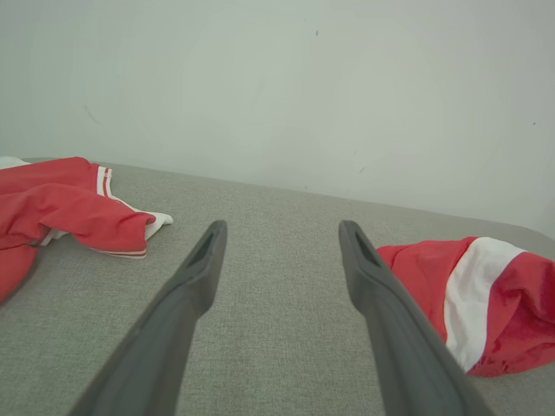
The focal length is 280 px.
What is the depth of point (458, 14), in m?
0.505
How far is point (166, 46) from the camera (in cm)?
48.4
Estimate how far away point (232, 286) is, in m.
0.253
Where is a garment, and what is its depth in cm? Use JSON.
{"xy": [512, 312], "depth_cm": 21.4}
